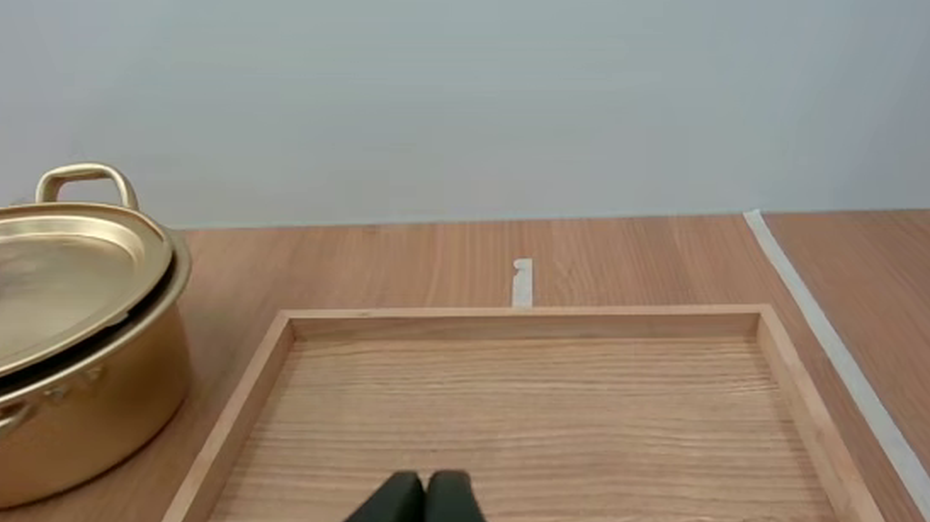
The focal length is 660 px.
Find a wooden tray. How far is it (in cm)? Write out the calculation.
Position in the image: (658, 461)
Edge pixels: (199, 456), (852, 464)
Span in the image = sqrt((852 - 199)^2 + (464 - 456)^2) = 653 px
True span: about 25.7 cm
Depth = focal length * true span / span in the image = 660 * 25.7 / 653 = 26.0 cm
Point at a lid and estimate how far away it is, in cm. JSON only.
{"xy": [58, 272], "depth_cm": 29.6}
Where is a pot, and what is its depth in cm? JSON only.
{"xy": [80, 380], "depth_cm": 25.6}
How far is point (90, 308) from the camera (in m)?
0.276
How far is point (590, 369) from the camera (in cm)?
32.5
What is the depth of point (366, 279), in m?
0.421
